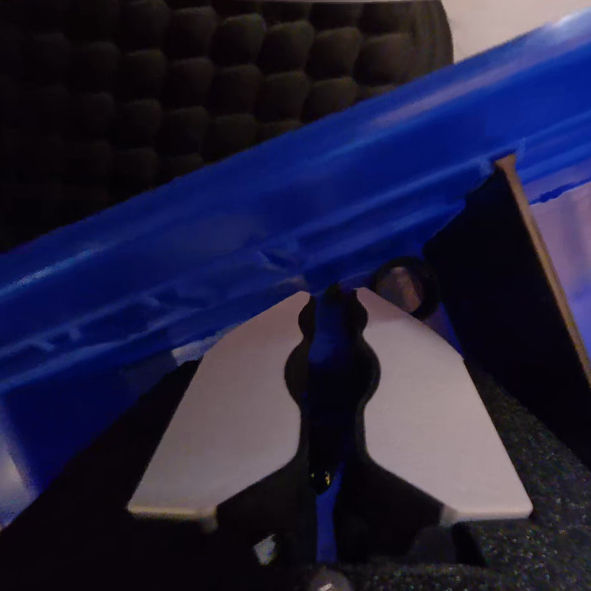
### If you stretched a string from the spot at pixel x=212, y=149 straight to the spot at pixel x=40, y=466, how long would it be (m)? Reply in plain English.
0.108 metres

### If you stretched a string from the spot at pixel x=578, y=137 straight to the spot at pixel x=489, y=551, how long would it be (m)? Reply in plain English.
0.083 metres

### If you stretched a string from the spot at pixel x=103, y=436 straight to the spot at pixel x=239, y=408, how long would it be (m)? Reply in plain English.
0.025 metres

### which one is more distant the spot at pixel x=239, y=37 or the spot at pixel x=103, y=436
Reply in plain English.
The spot at pixel x=239, y=37.

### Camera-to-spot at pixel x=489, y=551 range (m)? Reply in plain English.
0.053 metres.

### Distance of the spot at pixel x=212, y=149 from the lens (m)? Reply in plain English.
0.139 metres or so.

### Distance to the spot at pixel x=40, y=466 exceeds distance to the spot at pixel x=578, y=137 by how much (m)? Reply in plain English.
About 0.037 metres.

